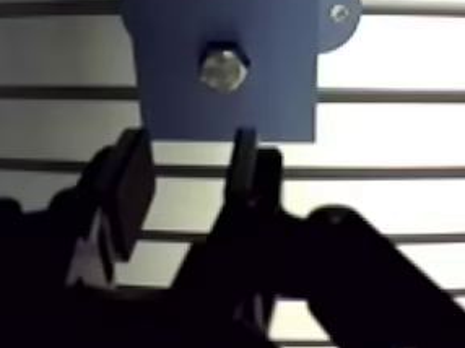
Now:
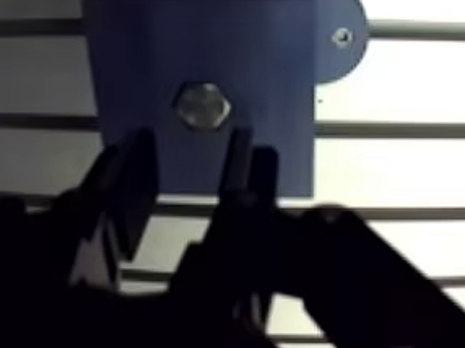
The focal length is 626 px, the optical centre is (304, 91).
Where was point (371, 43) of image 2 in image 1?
[363, 18]
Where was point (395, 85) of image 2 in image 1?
[384, 55]
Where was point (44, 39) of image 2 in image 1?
[78, 18]
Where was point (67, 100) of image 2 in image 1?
[97, 72]
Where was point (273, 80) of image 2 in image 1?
[283, 40]
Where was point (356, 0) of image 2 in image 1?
out of view
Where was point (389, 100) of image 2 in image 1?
[379, 68]
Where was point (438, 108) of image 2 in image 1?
[421, 76]
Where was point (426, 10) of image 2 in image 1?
out of view
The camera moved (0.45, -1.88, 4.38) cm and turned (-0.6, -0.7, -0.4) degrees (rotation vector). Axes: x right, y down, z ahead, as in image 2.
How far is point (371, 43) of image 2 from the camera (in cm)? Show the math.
In image 1: (363, 18)
Lens distortion: small
Corrected for the turn = (363, 18) rotated by (0.6, 0.7, 0.4) degrees = (371, 12)
Parallax in y = 12 - 43 = -31 px
Pixels from centre = 12 - 91 = -79 px
Depth = (focal length * move down - pixels from centre * move ahead) / parallax = (626 * (-1.88) - (-79) * 4.38) / (-31) = (-1176.88 - (-346.02)) / (-31) = -830.86 / (-31) = 26.8 cm
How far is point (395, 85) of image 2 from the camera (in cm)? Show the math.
In image 1: (384, 55)
Lens distortion: small
Corrected for the turn = (384, 55) rotated by (0.6, 0.7, 0.4) degrees = (392, 49)
Parallax in y = 49 - 85 = -36 px
Pixels from centre = 49 - 91 = -42 px
Depth = (focal length * move down - pixels from centre * move ahead) / parallax = (626 * (-1.88) - (-42) * 4.38) / (-36) = (-1176.88 - (-183.96)) / (-36) = -992.92 / (-36) = 27.6 cm
